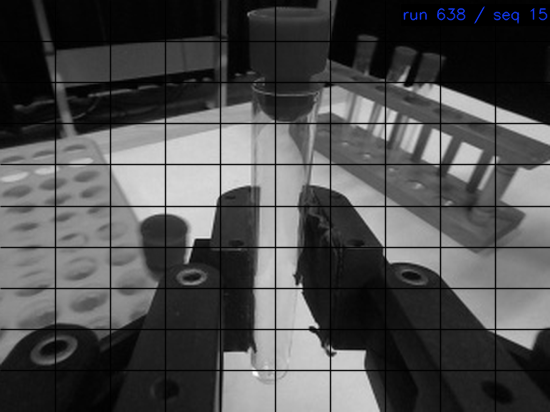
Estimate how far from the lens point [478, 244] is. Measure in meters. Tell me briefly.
That's 0.304 m.
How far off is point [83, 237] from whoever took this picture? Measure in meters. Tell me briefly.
Its depth is about 0.208 m.
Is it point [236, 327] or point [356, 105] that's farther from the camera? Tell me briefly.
Point [356, 105] is the farther one.
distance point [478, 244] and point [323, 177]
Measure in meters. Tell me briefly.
My estimate is 0.145 m.
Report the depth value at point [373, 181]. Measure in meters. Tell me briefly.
About 0.368 m.
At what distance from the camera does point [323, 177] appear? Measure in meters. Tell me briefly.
0.379 m.
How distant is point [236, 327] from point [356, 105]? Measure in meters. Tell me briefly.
Estimated: 0.342 m.
